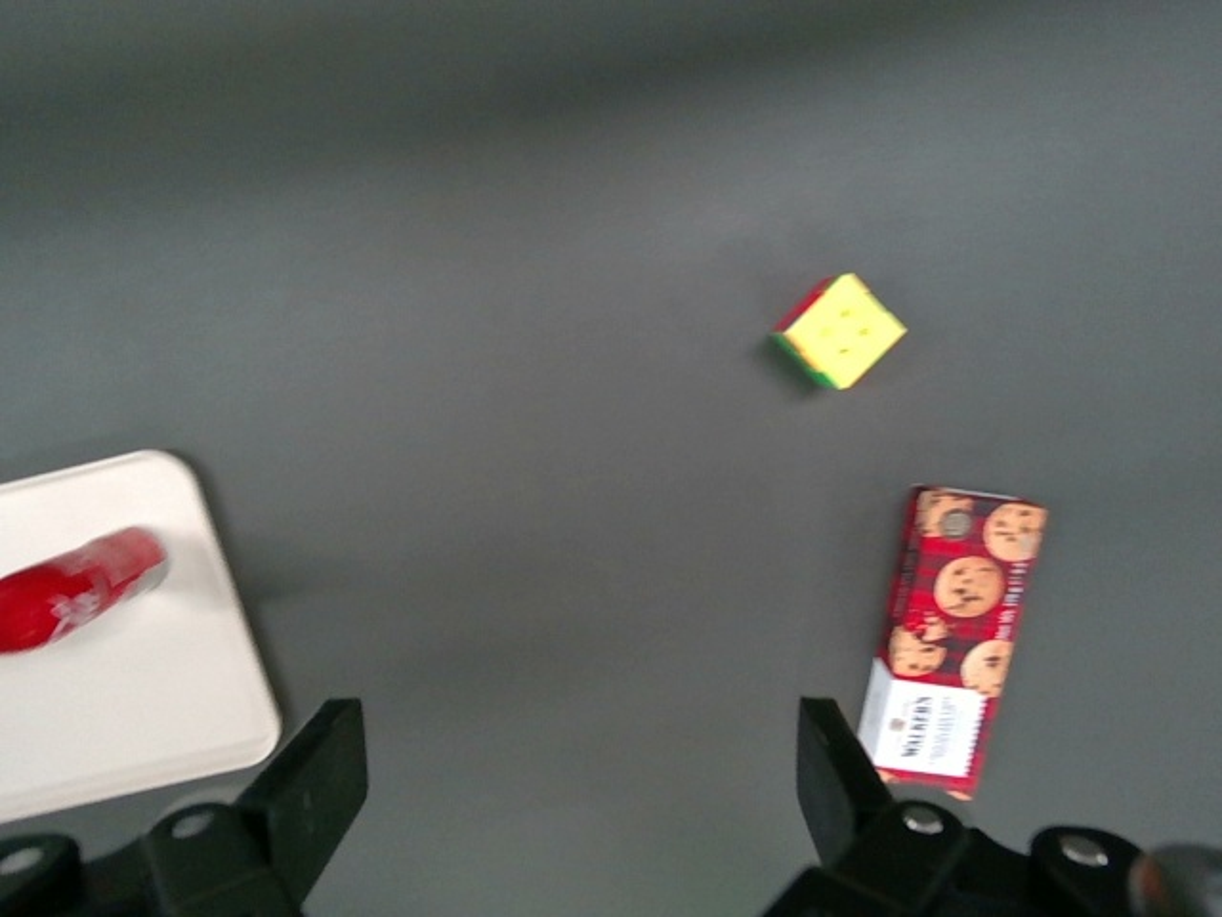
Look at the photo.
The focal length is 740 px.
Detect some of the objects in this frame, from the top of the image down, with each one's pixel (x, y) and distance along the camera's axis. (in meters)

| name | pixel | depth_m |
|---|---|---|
| yellow cube | [839, 331] | 0.491 |
| red bottle | [41, 604] | 0.455 |
| red cookie box | [942, 660] | 0.553 |
| white tray | [170, 684] | 0.590 |

